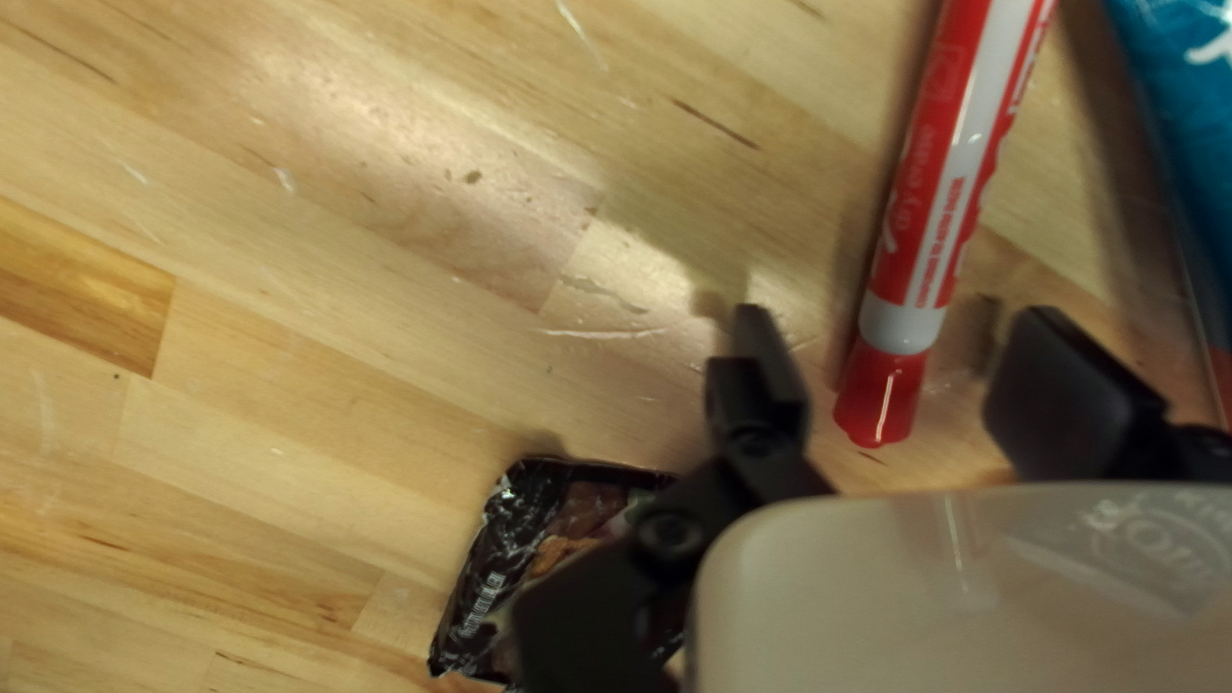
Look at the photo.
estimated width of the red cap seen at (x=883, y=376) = 0.017 meters
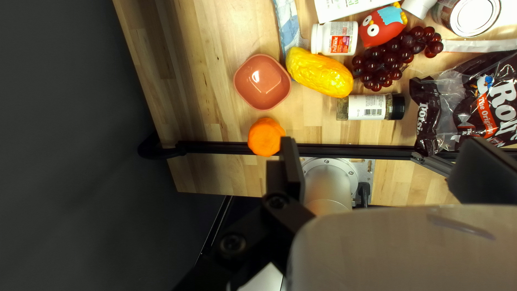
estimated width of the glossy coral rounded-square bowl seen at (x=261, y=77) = 0.092 meters
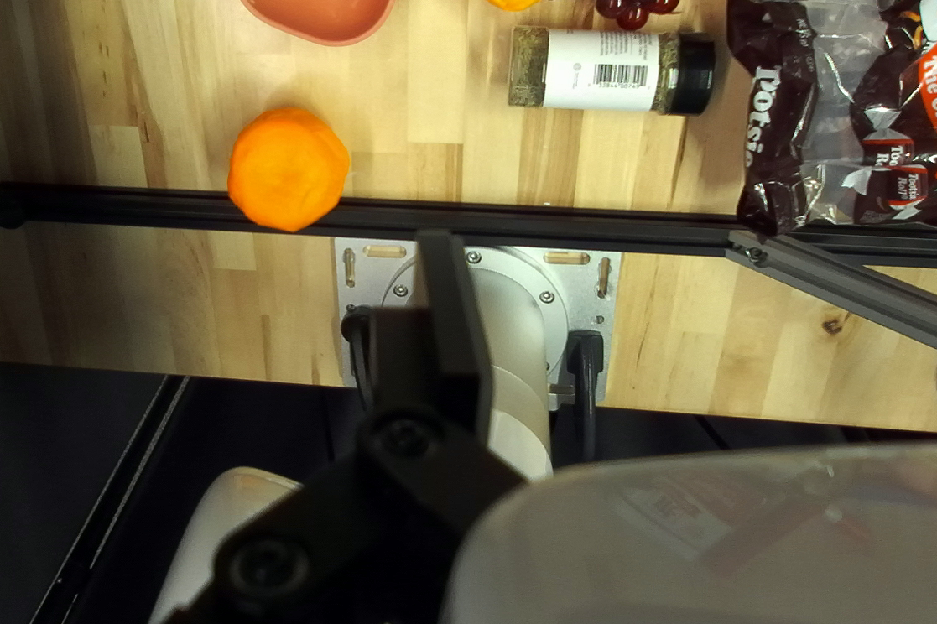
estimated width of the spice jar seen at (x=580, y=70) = 0.041 meters
